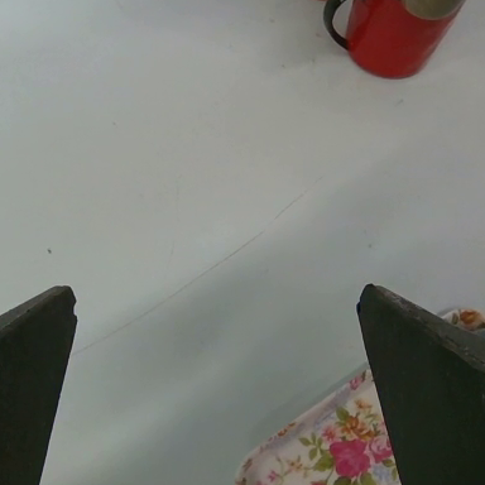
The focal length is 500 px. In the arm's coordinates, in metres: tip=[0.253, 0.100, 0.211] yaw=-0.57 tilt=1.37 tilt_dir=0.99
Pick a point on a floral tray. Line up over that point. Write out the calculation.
Floral tray: at (320, 481)
Going straight down, the gripper lands at: (199, 406)
Error right in the picture ≈ 0.076 m
Error up in the picture ≈ -0.045 m
Picture right, in the arm's axes = (cos(yaw), sin(yaw)) = (cos(-0.57), sin(-0.57)) = (0.842, -0.540)
Picture up, in the arm's axes = (-sin(yaw), cos(yaw)) = (0.540, 0.842)
Move = error right · picture right + error up · picture up = 0.076 · (0.842, -0.540) + (-0.045) · (0.540, 0.842) = (0.040, -0.079) m
Goal = tip + move = (0.253, 0.100) + (0.040, -0.079) = (0.293, 0.021) m
Length of the move = √(0.040² + (-0.079)²) = 0.089 m
Lined up before moving (within 0.02 m)? 0.089 ≥ 0.02, so no
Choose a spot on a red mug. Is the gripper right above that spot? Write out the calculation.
Red mug: at (389, 42)
Going straight down, the gripper lands at: (199, 406)
Error right in the picture ≈ 0.153 m
Error up in the picture ≈ 0.288 m
Picture right, in the arm's axes = (cos(yaw), sin(yaw)) = (cos(-0.57), sin(-0.57)) = (0.842, -0.540)
Picture up, in the arm's axes = (-sin(yaw), cos(yaw)) = (0.540, 0.842)
Move = error right · picture right + error up · picture up = 0.153 · (0.842, -0.540) + 0.288 · (0.540, 0.842) = (0.284, 0.160) m
Goal = tip + move = (0.253, 0.100) + (0.284, 0.160) = (0.537, 0.260) m
Length of the move = √(0.284² + 0.160²) = 0.326 m
Lined up (within 0.02 m)? 0.326 ≥ 0.02, so no
